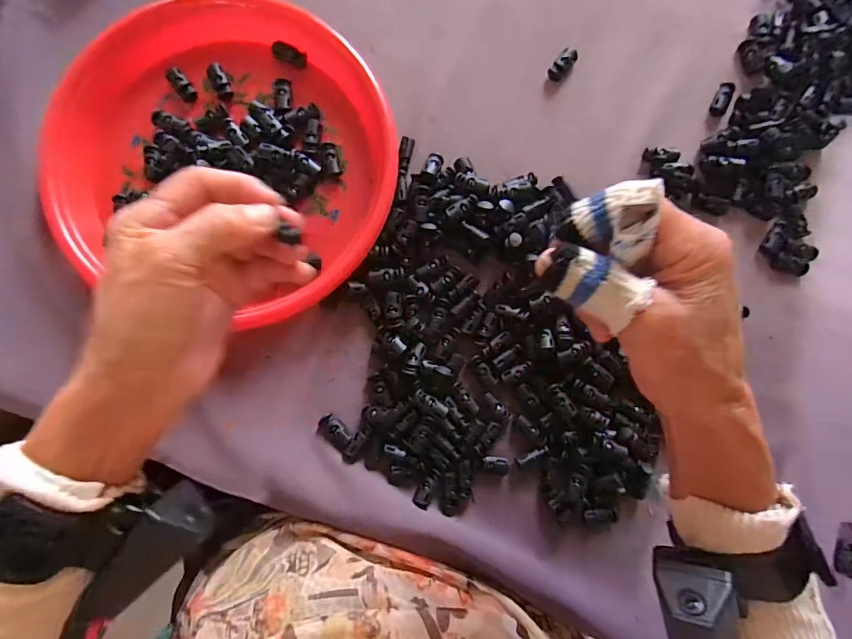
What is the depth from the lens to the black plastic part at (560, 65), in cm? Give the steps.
Opposite edges: (575, 48), (551, 82)
True size parallel to the image plane ≈ 3.5 cm
Size in pixels = √((575 - 551)² + (82 - 48)²) = 42 px
Focal length ≈ 450 px
Depth = focal length × true size / size in pixels = 450 × 3.5 / 42 = 37.5 cm
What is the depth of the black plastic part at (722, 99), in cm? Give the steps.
Opposite edges: (729, 82), (714, 117)
True size parallel to the image plane ≈ 3.2 cm
Size in pixels = √((729 - 714)² + (117 - 82)²) = 38 px
Depth = focal length × true size / size in pixels = 450 × 3.2 / 38 = 37.9 cm
